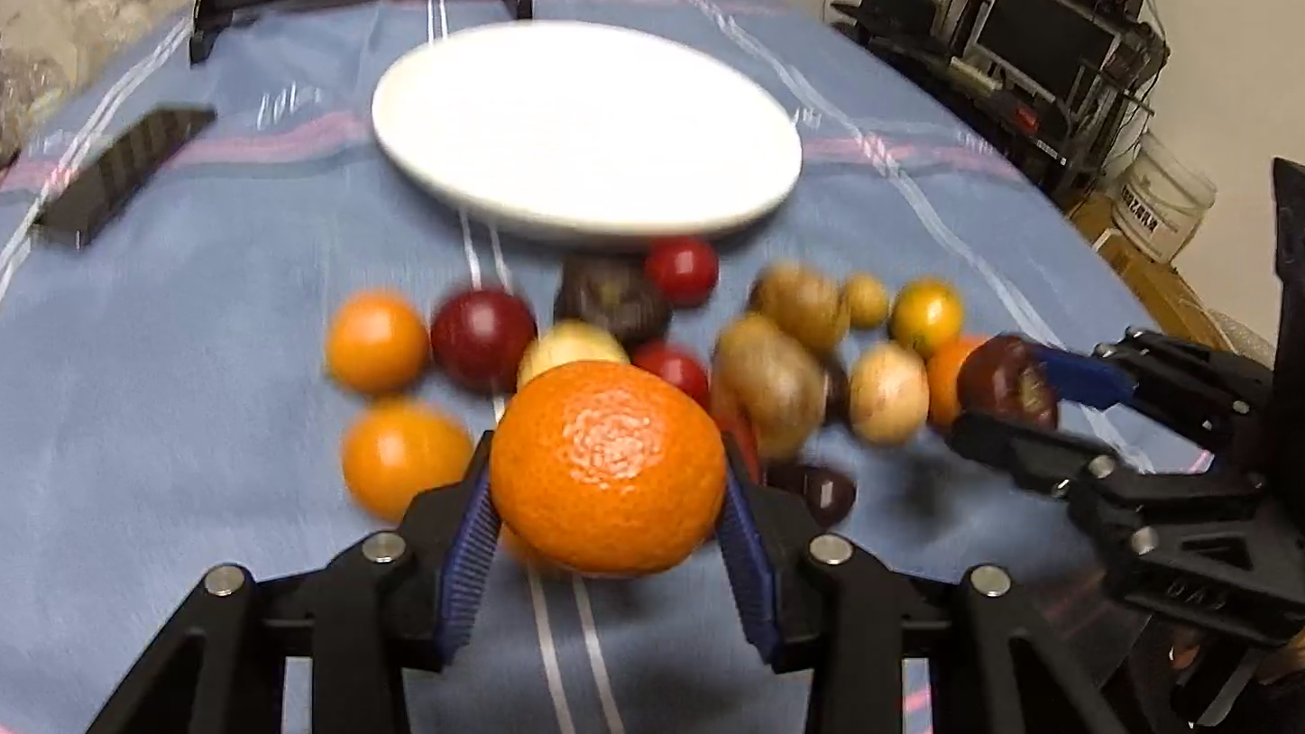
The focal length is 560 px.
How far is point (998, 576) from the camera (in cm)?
6.0
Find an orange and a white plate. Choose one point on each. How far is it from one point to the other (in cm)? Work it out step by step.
Orange: pixel (607, 468), depth ≈ 8.5 cm
White plate: pixel (587, 130), depth ≈ 33.7 cm
Difference in the image plane ≈ 13.4 cm
Depth difference = 33.7 - 8.5 = 25.2 cm
Straight-line distance = √(difference in the image plane² + depth difference²) = √(13.4² + 25.2²) = 28.5 cm
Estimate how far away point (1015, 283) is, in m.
0.300
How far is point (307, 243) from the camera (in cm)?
23.7
